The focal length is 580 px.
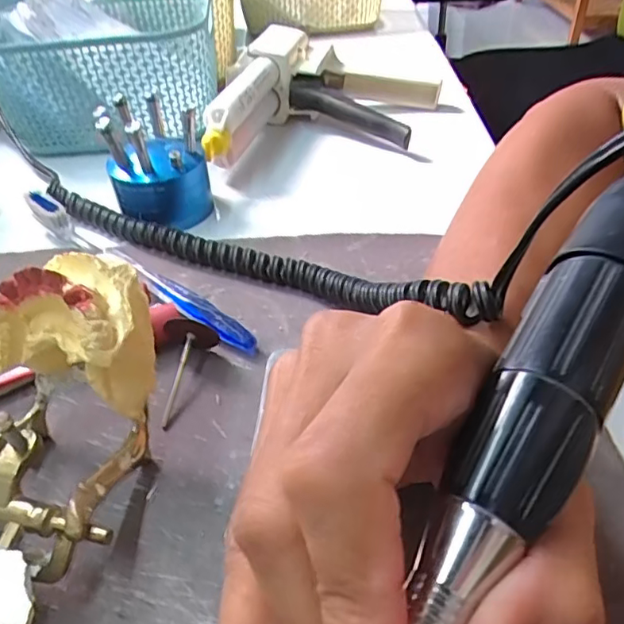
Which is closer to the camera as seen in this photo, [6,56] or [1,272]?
[1,272]

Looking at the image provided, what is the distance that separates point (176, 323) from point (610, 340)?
17.9 cm

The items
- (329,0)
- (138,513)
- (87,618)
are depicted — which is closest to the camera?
(87,618)

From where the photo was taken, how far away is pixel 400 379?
11.7cm

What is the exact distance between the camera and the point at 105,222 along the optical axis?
1.149 ft

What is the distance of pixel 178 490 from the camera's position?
8.55 inches

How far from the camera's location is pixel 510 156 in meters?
0.286

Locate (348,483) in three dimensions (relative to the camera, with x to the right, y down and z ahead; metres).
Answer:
(0.006, 0.030, 0.101)

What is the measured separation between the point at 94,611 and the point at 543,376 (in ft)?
0.519

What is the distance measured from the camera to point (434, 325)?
129 mm

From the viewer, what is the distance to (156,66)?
0.393 m

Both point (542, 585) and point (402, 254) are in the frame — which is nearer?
point (542, 585)

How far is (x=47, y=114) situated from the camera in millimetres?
410

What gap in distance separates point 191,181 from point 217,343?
12.7 centimetres

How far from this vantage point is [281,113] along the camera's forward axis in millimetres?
453

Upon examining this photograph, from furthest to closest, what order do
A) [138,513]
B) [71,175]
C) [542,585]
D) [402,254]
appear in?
[71,175] > [402,254] > [138,513] > [542,585]

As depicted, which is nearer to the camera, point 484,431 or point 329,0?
point 484,431

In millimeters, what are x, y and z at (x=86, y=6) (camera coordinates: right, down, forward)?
(-175, -237, 446)

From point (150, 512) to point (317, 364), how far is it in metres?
0.111

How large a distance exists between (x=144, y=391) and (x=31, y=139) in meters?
0.297

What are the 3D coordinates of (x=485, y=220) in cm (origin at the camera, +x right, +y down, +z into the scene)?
(7.8, -4.1, 26.0)

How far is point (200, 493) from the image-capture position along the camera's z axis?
0.707 ft

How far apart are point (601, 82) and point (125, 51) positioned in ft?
0.972
